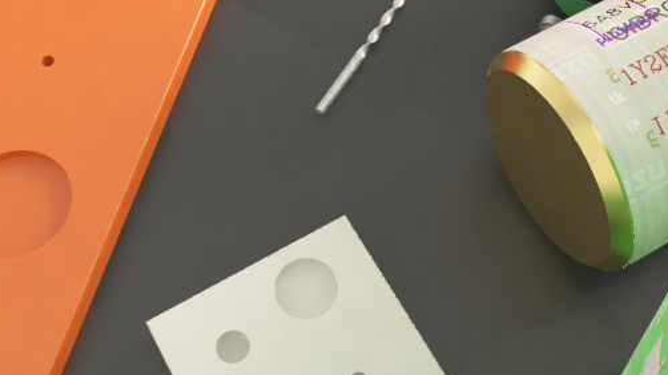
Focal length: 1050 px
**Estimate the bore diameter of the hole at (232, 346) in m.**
around 0.01 metres

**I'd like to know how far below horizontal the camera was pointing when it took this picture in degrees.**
around 65 degrees

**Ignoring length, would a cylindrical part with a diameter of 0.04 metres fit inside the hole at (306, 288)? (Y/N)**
N

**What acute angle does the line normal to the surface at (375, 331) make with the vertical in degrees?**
around 0 degrees

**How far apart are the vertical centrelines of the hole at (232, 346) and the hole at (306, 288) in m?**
around 0.03 metres

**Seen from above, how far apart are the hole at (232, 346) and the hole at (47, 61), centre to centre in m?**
around 0.13 metres

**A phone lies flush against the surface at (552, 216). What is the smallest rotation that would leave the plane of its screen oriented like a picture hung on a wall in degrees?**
around 0 degrees

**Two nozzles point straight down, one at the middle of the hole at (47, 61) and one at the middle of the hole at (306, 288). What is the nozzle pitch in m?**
around 0.13 metres

